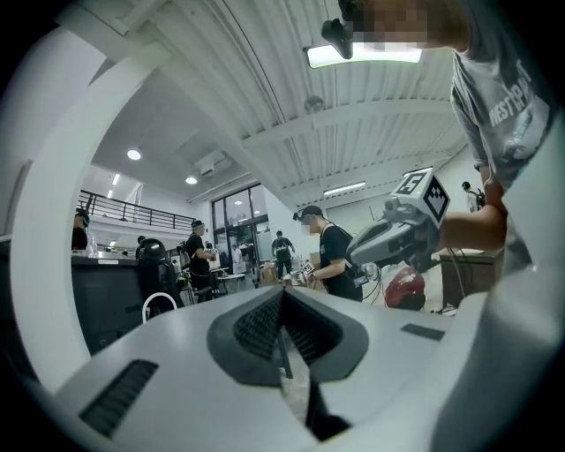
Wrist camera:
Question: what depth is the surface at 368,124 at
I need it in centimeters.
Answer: 162.2 centimeters

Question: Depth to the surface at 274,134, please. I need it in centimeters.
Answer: 156.2 centimeters

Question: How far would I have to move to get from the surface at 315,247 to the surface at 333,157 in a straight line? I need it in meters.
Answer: 3.136 meters

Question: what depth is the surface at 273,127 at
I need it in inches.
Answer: 61.2 inches

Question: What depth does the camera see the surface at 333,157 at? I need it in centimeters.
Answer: 243.5 centimeters

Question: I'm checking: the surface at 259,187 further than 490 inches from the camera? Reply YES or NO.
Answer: NO

